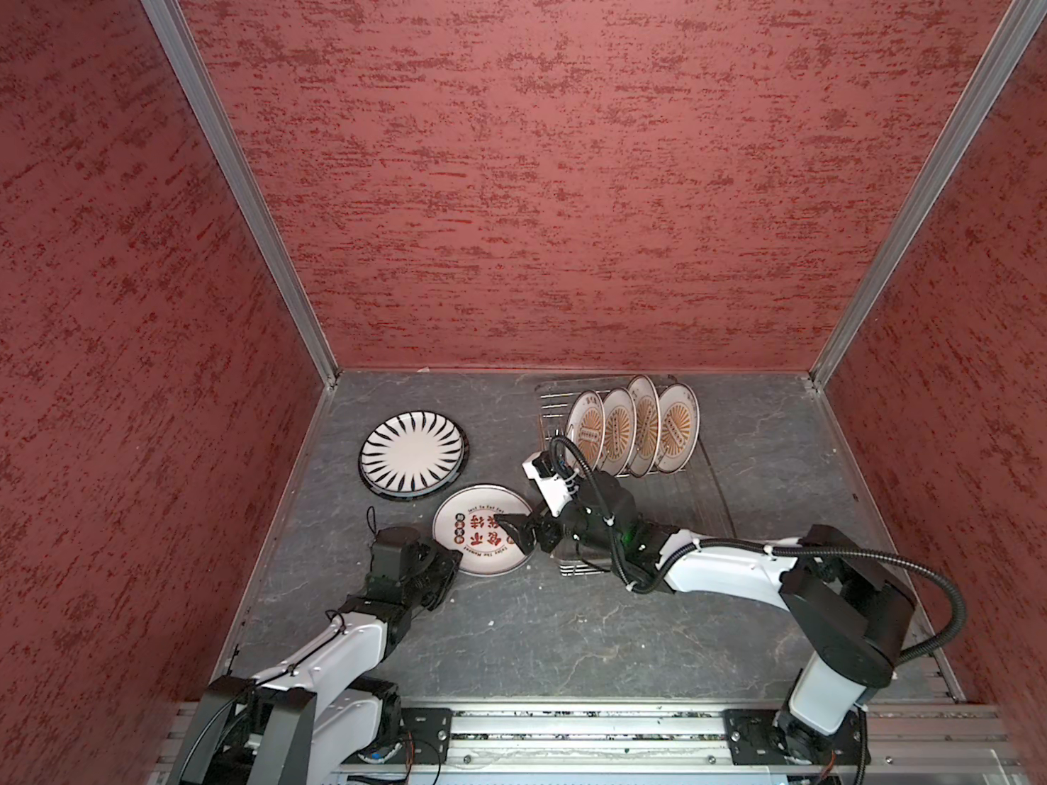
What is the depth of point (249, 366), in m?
0.95
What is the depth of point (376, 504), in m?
1.01
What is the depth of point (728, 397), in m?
1.21
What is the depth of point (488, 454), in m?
1.09
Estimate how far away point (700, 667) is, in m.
0.82
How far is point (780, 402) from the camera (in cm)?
120.4
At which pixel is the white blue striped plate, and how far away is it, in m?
(412, 453), 1.064 m
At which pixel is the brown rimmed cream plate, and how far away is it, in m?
(400, 463), 1.042 m
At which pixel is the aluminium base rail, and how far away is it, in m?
(412, 774), 0.716 m
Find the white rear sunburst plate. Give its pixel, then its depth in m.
(680, 415), 1.008 m
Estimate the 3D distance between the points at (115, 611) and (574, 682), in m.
0.63
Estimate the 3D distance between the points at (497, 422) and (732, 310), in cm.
58.0
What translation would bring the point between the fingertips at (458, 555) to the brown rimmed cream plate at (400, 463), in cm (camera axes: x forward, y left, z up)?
13.1, 14.2, 15.2
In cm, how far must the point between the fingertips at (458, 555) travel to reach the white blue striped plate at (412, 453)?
26.0
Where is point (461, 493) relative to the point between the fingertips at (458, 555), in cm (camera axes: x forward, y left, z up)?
8.4, 1.0, 9.8
